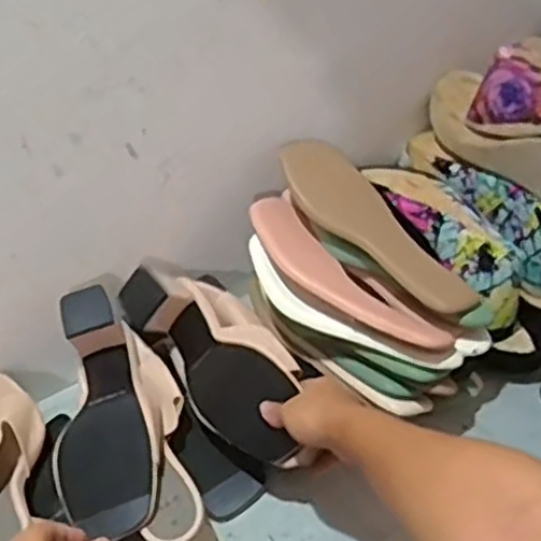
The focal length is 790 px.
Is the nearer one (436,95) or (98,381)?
(98,381)

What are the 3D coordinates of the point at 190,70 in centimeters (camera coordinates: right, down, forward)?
(-7.1, -17.3, 71.3)

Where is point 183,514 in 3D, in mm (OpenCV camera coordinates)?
(-73, 203, 636)

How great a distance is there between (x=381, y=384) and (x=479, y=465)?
325 millimetres

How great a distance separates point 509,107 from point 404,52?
12.5 centimetres

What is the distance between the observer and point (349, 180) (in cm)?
78.7

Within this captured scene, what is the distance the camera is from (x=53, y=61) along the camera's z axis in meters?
0.643

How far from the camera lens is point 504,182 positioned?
33.14 inches

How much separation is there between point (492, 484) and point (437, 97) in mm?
591

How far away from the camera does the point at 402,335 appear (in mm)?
687

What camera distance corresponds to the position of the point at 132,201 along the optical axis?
0.754 meters

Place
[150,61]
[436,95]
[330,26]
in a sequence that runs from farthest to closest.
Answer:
[436,95], [330,26], [150,61]

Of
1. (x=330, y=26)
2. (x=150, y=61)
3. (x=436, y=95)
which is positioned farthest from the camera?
(x=436, y=95)

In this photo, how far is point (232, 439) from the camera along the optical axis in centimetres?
69.2

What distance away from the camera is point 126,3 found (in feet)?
2.120

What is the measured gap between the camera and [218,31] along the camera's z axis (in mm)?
703

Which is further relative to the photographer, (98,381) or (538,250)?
(538,250)

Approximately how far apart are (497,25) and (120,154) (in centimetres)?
46.2

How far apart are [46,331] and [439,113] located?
48.2cm

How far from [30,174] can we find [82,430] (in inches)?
8.82

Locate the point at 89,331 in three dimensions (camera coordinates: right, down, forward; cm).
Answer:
(-16.9, 5.8, 72.7)

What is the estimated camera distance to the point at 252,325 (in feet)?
2.404
